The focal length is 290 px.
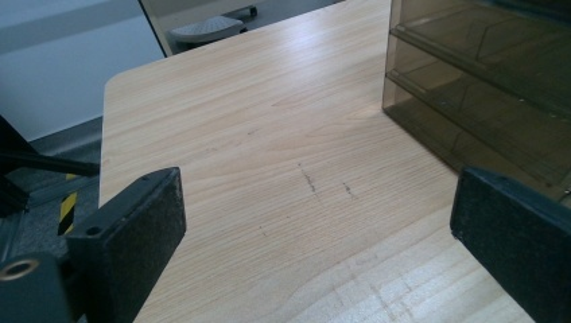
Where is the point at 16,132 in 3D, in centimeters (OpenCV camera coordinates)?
(-106.3, -11.5, 114.6)

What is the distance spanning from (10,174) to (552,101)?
1.66m

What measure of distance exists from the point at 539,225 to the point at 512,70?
9.9 centimetres

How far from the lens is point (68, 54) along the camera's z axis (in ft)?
3.56

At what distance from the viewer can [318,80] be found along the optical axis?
11.58 inches

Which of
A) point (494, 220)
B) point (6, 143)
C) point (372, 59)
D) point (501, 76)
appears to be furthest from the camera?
point (6, 143)

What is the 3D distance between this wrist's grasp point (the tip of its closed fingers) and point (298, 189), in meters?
0.09

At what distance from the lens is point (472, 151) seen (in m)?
0.17

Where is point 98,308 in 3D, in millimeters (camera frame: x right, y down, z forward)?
(-39, 31, 60)

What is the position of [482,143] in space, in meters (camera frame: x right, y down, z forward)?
(0.111, -0.010, 0.163)

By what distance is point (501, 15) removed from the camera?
0.13 metres

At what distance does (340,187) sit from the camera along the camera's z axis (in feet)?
0.66

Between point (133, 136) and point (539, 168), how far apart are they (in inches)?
11.71

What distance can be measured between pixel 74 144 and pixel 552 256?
1518 mm

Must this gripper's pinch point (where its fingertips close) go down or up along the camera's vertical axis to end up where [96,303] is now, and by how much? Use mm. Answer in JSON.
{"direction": "down", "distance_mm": 22}

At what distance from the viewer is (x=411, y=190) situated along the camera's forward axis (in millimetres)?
190

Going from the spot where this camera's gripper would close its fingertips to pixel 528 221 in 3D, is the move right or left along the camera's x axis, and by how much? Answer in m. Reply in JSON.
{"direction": "right", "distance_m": 0.048}

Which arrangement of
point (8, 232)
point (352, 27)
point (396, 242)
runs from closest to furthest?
1. point (396, 242)
2. point (352, 27)
3. point (8, 232)

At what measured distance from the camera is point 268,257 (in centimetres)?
17.2

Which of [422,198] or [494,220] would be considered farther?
[422,198]

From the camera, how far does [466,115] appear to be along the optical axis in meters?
0.17

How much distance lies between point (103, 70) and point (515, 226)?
1.40 metres

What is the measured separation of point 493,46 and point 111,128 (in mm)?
311

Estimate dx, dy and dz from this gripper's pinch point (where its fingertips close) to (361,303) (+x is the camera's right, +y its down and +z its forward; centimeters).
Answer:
(2.9, 6.5, 3.5)

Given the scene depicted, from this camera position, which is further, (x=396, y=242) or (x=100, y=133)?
(x=100, y=133)

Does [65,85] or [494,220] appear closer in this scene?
[494,220]

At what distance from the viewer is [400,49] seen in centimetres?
19.4
